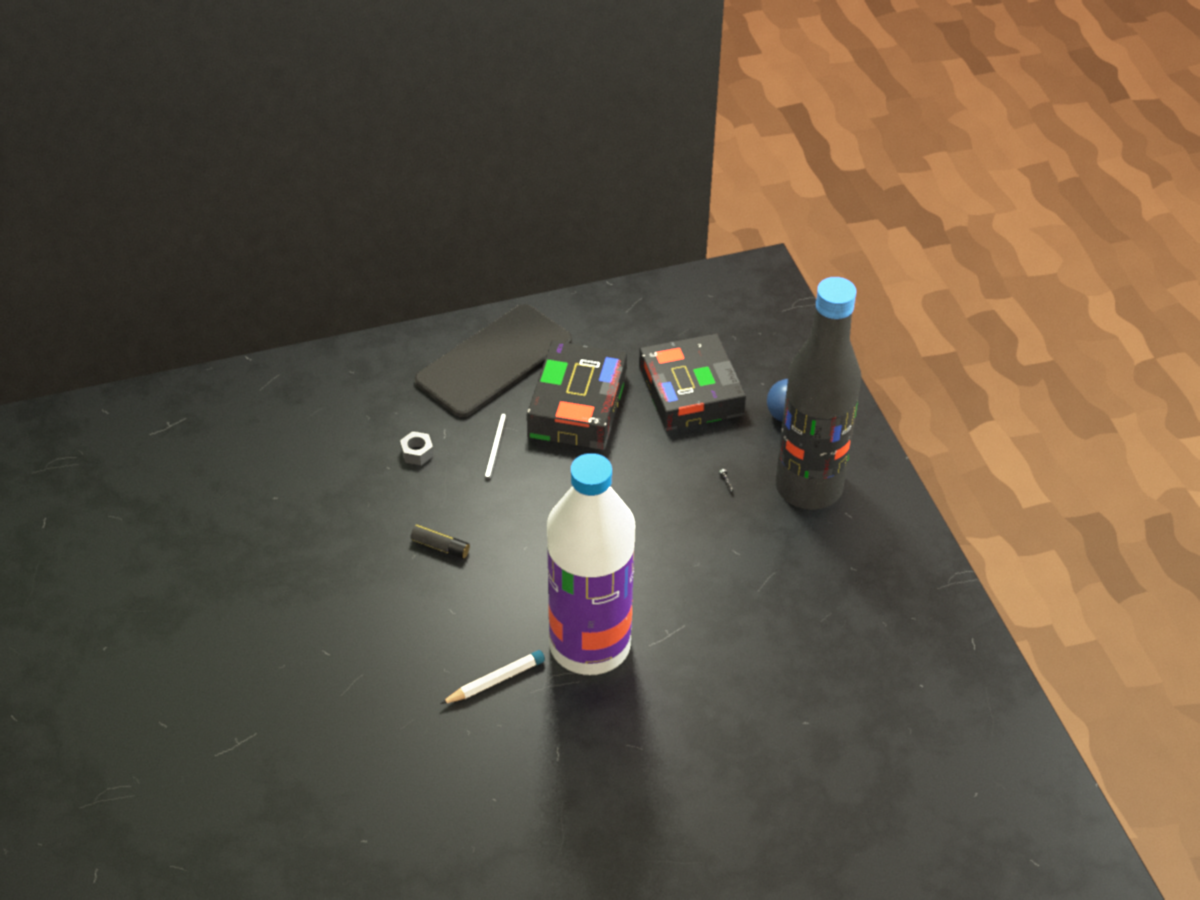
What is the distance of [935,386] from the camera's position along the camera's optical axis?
288.2 centimetres

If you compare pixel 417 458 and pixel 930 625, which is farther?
pixel 417 458

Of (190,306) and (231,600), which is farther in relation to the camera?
(190,306)

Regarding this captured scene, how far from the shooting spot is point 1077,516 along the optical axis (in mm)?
2702

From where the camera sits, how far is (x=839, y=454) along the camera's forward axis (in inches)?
60.62

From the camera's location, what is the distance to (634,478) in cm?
160.7

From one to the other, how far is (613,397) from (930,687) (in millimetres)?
388

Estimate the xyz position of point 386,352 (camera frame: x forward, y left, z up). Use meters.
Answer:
(1.711, 0.201, 0.092)

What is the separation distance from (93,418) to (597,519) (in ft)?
1.827

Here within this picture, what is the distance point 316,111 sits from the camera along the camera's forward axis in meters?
1.810

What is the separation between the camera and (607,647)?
144.1 cm

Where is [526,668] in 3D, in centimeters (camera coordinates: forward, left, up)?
(146.0, 5.9, -17.6)

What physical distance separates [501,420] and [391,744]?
1.153ft

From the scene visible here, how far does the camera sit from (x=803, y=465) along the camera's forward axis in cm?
154.5

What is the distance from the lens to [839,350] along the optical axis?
146.3 centimetres

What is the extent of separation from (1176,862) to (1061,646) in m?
0.350

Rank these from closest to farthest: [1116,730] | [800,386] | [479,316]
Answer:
[800,386] < [479,316] < [1116,730]
